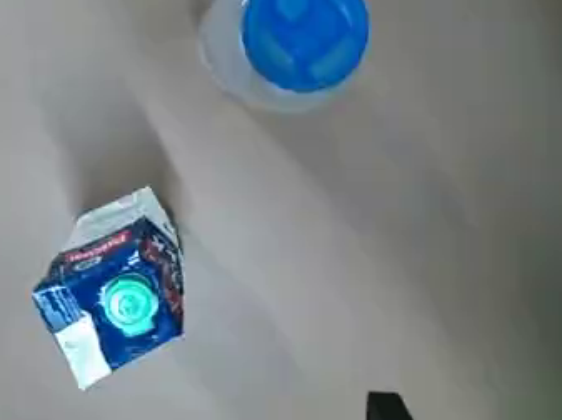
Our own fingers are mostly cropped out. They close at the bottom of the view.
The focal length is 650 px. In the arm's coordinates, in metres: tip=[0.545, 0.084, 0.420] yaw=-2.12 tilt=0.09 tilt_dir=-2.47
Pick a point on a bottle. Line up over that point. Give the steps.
Bottle: pixel (284, 30)
Spot straight below the gripper: (174, 173)
Offset right in the image ≈ 0.054 m
Offset up in the image ≈ 0.102 m
Image right, in the arm's axes = (cos(yaw), sin(yaw)) = (cos(-2.12), sin(-2.12)) = (-0.522, -0.853)
Image up, in the arm's axes = (-sin(yaw), cos(yaw)) = (0.853, -0.522)
Move = offset right × image right + offset up × image up = 0.054 × (-0.522, -0.853) + 0.102 × (0.853, -0.522) = (0.059, -0.099) m
New position = tip + move = (0.545, 0.084) + (0.059, -0.099) = (0.604, -0.015) m
Distance to move = √(0.059² + (-0.099)²) = 0.115 m
Lined up to begin with (within 0.02 m)? 0.115 ≥ 0.02, so no
